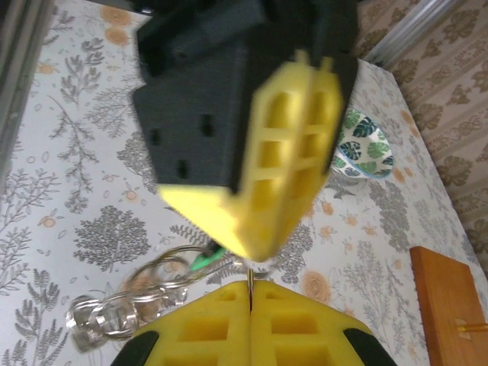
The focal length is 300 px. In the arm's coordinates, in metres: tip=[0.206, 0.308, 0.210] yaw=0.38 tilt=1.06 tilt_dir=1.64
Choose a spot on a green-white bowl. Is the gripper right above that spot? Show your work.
Green-white bowl: pixel (363, 155)
Where the gripper would land: (134, 338)
Error right in the image ≈ 0.306 m
Error up in the image ≈ 0.264 m
Image right, in the arm's axes = (cos(yaw), sin(yaw)) = (cos(0.38), sin(0.38)) = (0.929, 0.371)
Image up, in the arm's axes = (-sin(yaw), cos(yaw)) = (-0.371, 0.929)
Move = error right * image right + error up * image up = 0.306 * (0.929, 0.371) + 0.264 * (-0.371, 0.929) = (0.186, 0.359) m
Goal = tip + move = (0.206, 0.308) + (0.186, 0.359) = (0.392, 0.667) m
Length of the move = sqrt(0.186^2 + 0.359^2) = 0.404 m
Lined up (within 0.02 m)? 0.404 >= 0.02, so no
